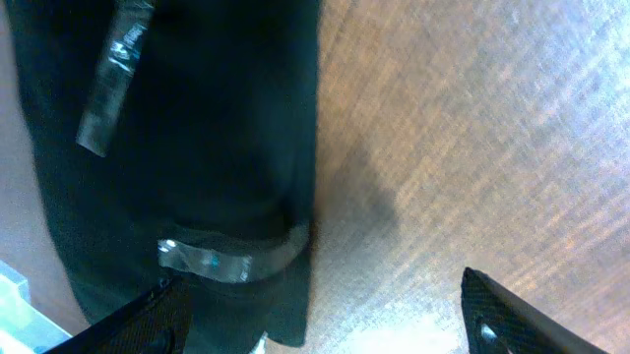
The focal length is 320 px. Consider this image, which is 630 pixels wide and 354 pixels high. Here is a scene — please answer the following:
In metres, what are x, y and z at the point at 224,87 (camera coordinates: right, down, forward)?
(-0.032, -0.033, 0.119)

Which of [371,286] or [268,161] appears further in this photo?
[371,286]

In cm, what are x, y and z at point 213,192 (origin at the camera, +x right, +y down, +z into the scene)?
(-4.2, 0.7, 13.6)

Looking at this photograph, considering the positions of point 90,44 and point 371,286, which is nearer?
point 90,44

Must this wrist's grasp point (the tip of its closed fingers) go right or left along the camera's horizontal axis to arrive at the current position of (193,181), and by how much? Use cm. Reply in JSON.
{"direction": "left", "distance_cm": 5.0}

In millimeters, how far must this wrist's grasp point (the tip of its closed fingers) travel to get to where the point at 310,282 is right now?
78

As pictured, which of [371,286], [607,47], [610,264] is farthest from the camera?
[371,286]

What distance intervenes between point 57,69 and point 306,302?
0.163m

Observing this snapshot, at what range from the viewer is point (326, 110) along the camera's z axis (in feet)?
0.424

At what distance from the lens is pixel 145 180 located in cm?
14.2

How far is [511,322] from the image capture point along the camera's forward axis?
2.59 inches

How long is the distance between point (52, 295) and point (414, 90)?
35.4cm

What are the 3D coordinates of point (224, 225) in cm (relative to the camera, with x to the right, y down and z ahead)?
(-3.8, 2.2, 13.9)

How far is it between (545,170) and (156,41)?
0.146 metres

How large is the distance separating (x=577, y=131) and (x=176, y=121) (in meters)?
0.142

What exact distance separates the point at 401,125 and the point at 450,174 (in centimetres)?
2.7

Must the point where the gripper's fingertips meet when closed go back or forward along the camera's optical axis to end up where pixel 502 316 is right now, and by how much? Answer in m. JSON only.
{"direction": "back", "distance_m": 0.026}

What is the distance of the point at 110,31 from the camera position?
11.9 cm

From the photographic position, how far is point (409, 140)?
12.3 cm

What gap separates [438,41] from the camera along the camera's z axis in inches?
4.20

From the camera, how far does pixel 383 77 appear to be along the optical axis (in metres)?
0.117

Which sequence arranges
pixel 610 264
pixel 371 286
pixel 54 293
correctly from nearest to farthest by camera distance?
pixel 610 264
pixel 371 286
pixel 54 293

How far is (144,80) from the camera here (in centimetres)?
12.3

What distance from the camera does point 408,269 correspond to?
0.146 m

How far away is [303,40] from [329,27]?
11 millimetres

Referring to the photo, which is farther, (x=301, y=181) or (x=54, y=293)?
(x=54, y=293)

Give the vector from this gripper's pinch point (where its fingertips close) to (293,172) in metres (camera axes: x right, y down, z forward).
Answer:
(-0.008, -0.036, 0.042)
